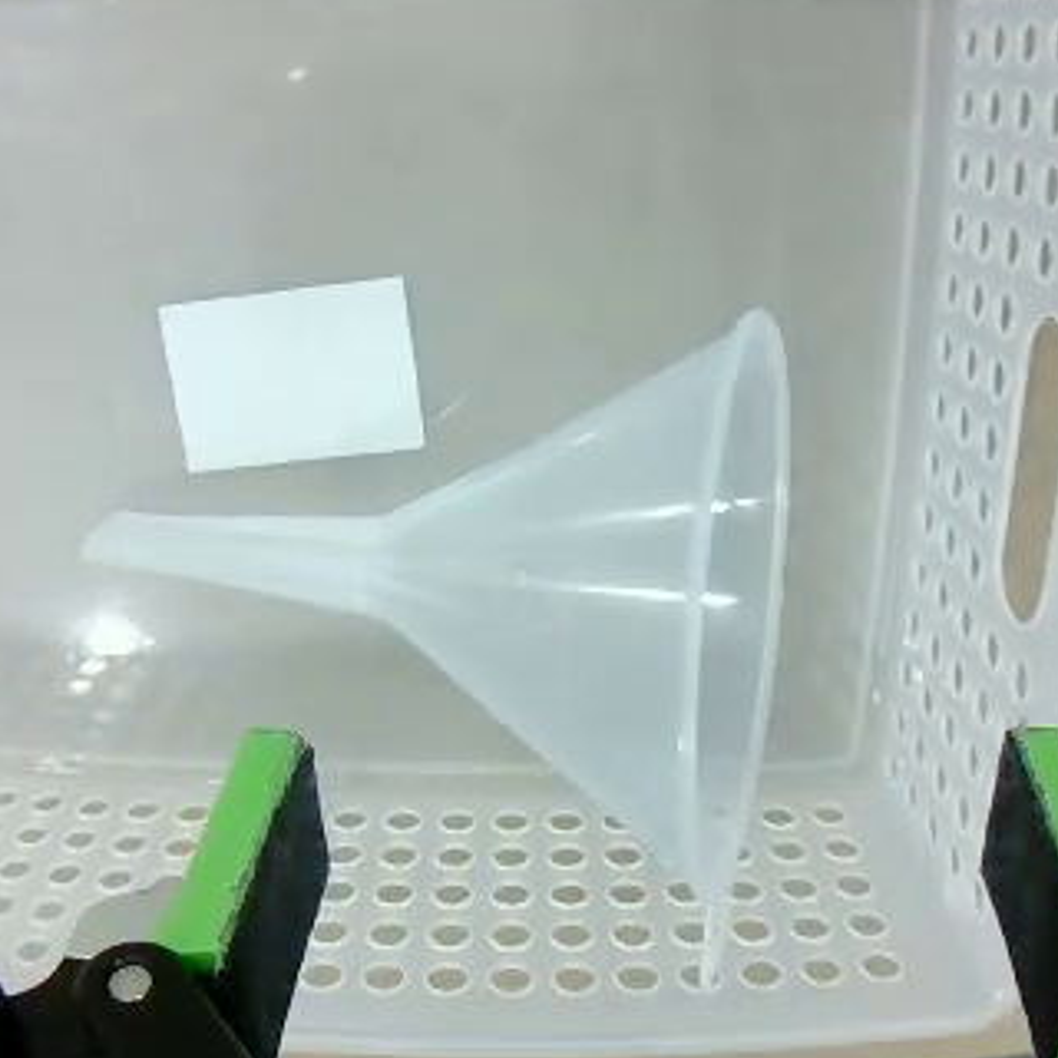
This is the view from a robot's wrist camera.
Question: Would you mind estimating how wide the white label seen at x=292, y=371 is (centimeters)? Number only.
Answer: 3.5

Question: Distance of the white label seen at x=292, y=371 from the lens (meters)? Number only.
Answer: 0.238

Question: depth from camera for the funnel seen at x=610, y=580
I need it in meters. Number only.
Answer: 0.240

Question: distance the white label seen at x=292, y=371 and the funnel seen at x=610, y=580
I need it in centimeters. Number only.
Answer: 7.7

